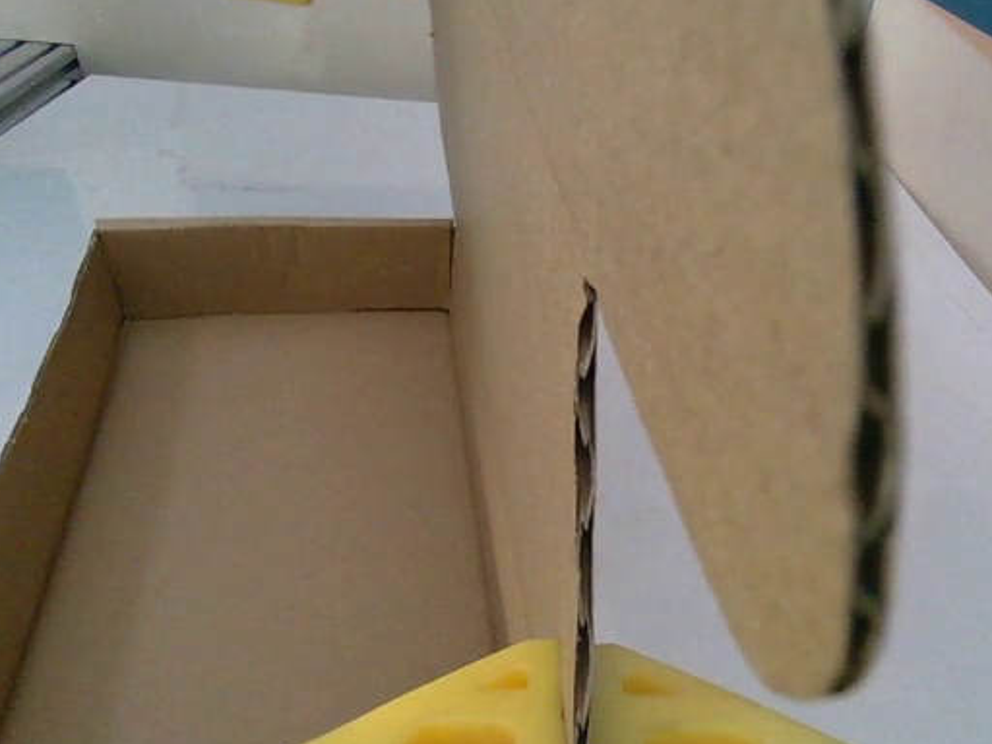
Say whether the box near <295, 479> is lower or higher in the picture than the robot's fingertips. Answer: Higher
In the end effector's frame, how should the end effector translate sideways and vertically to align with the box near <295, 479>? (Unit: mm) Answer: Left: 116 millimeters, down: 92 millimeters
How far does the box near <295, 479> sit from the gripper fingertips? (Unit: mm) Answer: About 246 millimeters
